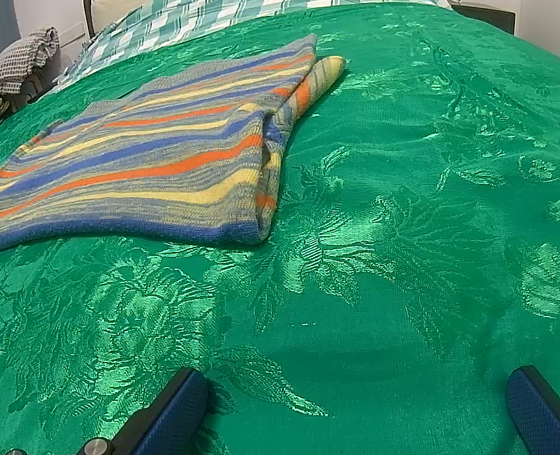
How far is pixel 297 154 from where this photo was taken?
18.5 cm

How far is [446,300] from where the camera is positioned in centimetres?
9.8

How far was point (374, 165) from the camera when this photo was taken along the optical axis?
162 mm

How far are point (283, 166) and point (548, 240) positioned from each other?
0.424ft

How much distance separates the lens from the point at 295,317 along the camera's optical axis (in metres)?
0.108

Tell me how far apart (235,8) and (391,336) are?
1.401 meters

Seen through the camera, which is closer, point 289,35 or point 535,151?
point 535,151

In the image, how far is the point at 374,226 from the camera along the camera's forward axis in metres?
0.130

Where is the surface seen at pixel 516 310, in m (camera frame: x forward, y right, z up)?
(0.088, 0.073, -0.025)

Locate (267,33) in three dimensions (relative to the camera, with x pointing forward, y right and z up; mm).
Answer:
(584, -40, 361)

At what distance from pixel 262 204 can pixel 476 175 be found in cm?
9.7

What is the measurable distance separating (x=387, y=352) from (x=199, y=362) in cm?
6.0

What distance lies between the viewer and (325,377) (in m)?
0.090

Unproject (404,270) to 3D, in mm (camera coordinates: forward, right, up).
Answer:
(111, 41, -14)

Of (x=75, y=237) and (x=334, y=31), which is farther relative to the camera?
(x=334, y=31)

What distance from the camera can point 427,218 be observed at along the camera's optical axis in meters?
0.127

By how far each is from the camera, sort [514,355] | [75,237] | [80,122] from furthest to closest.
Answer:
1. [80,122]
2. [75,237]
3. [514,355]

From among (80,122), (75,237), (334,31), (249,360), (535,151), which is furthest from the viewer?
(334,31)

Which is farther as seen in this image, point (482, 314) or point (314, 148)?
point (314, 148)

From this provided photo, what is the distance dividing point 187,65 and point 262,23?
0.395 meters

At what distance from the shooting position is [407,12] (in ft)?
1.974

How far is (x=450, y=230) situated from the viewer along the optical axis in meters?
0.119
